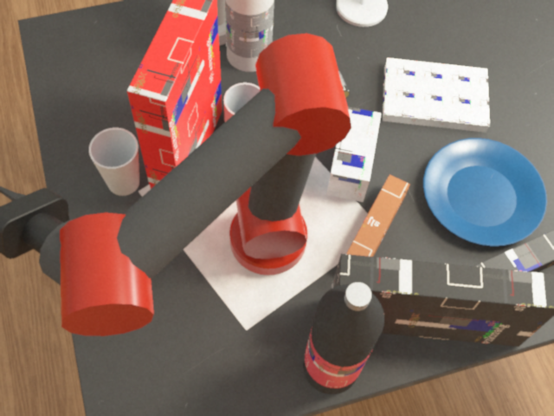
1. I wonder if the plate at (x=485, y=191) is further away from the camera than the bottle at (x=342, y=337). Yes or no?
yes
2. how far is the box at (x=355, y=157) from pixel (x=124, y=169) in real life
I need it in cm.
38.6
3. Which one is more in the foreground, pixel (x=508, y=320) or the box at (x=355, y=157)?
pixel (x=508, y=320)
4. Distance, pixel (x=328, y=272) to pixel (x=528, y=357) in cm?
98.7
5. From where this photo was taken, how far away is pixel (x=262, y=243) in cm?
109.3
